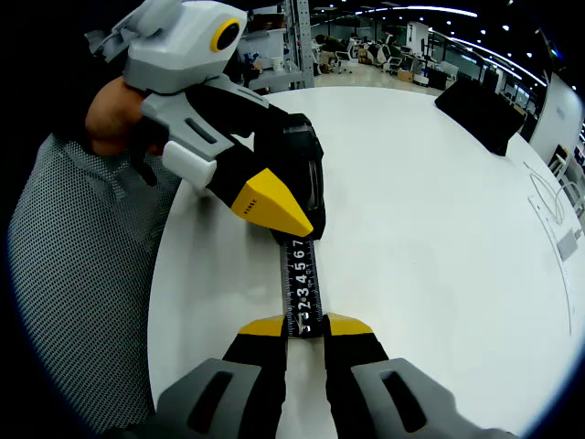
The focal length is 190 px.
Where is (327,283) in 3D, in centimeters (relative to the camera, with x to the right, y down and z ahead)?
(2.0, 4.4, 13.8)

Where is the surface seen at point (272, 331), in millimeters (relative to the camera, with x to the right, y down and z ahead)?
(-13, 52, 84)

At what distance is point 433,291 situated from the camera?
0.122 m

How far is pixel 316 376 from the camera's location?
100 millimetres

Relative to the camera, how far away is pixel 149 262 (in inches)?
6.90

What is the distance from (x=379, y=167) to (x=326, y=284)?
0.149 metres

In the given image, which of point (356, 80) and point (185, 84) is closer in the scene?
point (185, 84)

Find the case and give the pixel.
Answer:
[306, 165]

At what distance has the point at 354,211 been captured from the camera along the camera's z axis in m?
0.174

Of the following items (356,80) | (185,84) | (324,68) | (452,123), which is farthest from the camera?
(324,68)

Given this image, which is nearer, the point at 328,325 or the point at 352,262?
the point at 328,325

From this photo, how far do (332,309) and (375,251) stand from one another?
0.193ft

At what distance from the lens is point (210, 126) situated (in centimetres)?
10.0

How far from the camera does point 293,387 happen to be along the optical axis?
9.6 centimetres

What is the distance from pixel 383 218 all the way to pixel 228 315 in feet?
0.509

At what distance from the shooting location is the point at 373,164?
0.691 feet

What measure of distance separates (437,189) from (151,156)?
0.379 meters

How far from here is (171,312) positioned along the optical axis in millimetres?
131
